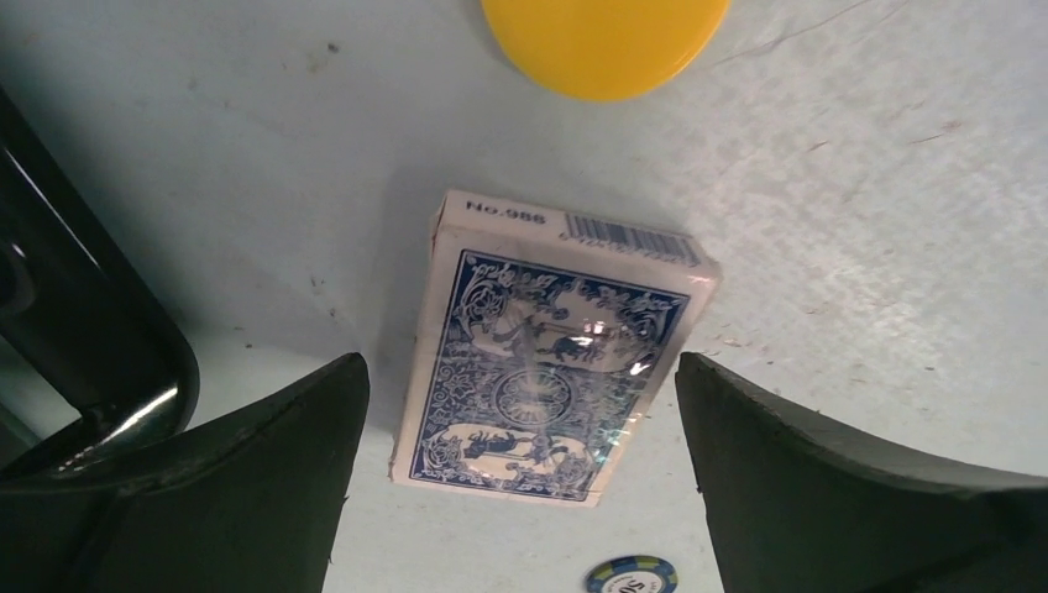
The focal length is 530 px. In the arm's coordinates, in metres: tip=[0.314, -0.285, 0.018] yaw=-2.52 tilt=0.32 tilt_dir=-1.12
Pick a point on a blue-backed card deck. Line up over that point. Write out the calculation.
Blue-backed card deck: pixel (569, 293)
Where the gripper would land: (521, 361)
Offset right in the image ≈ 0.011 m
Offset up in the image ≈ 0.030 m
Image right, in the arm's axes = (cos(yaw), sin(yaw)) = (cos(-2.52), sin(-2.52)) = (-0.813, -0.582)
Image up, in the arm's axes = (-sin(yaw), cos(yaw)) = (0.582, -0.813)
Move = offset right × image right + offset up × image up = 0.011 × (-0.813, -0.582) + 0.030 × (0.582, -0.813) = (0.009, -0.031) m
Target = tip + move = (0.314, -0.285) + (0.009, -0.031) = (0.323, -0.316) m
Distance to move = √(0.009² + (-0.031)²) = 0.032 m
Lined up to begin with (within 0.02 m)? 0.032 ≥ 0.02, so no
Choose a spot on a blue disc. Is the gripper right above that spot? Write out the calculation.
Blue disc: pixel (623, 571)
Where the gripper would land: (521, 361)
Offset right in the image ≈ 0.043 m
Offset up in the image ≈ -0.123 m
Image right, in the arm's axes = (cos(yaw), sin(yaw)) = (cos(-2.52), sin(-2.52)) = (-0.813, -0.582)
Image up, in the arm's axes = (-sin(yaw), cos(yaw)) = (0.582, -0.813)
Move = offset right × image right + offset up × image up = 0.043 × (-0.813, -0.582) + (-0.123) × (0.582, -0.813) = (-0.107, 0.075) m
Target = tip + move = (0.314, -0.285) + (-0.107, 0.075) = (0.207, -0.210) m
Distance to move = √((-0.107)² + 0.075²) = 0.131 m
Lined up (within 0.02 m)? 0.131 ≥ 0.02, so no
